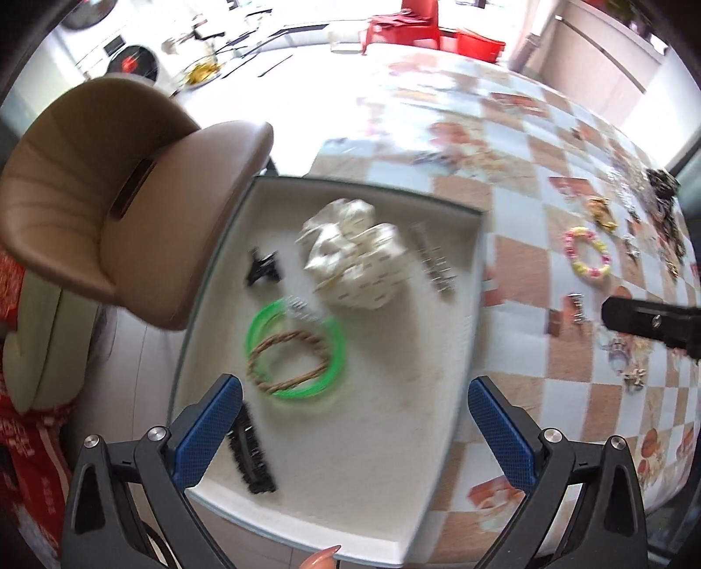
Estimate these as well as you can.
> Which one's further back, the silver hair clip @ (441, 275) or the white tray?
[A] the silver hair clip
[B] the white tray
A
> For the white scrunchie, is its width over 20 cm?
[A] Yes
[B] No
B
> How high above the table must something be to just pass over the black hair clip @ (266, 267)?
3.2 cm.
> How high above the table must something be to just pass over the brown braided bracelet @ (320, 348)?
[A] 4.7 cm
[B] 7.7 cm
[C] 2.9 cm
C
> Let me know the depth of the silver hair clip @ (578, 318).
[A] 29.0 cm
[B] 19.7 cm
B
